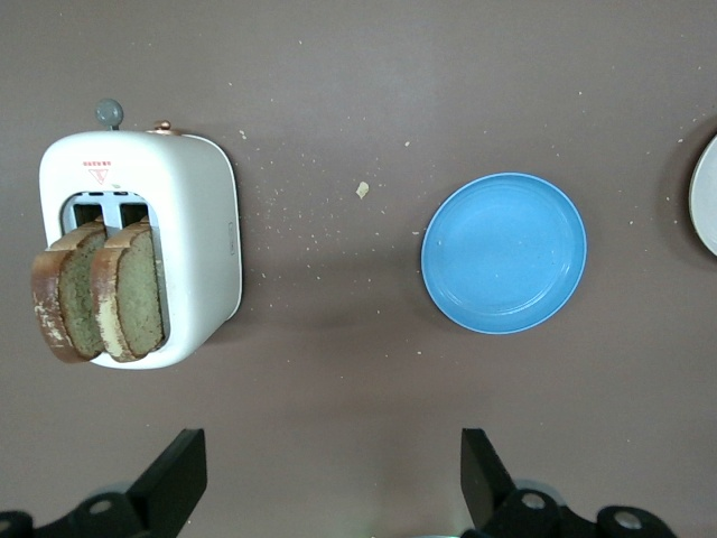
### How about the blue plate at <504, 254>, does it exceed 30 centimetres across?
no

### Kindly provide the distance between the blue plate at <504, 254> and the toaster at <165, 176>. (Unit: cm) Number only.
39.0

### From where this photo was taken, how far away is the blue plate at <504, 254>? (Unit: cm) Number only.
54.0

